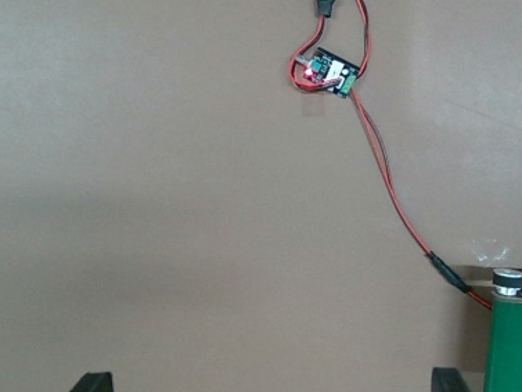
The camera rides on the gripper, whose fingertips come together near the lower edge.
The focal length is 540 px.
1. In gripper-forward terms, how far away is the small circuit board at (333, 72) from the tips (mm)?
Approx. 396 mm
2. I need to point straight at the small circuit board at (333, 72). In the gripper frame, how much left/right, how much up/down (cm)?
3.3 cm to the right / 13.6 cm up
